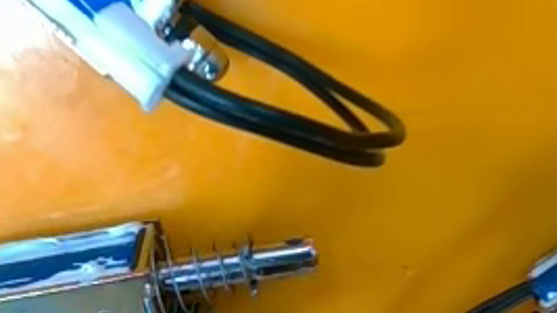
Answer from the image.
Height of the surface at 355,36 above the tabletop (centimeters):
0.0
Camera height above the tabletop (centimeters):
11.5
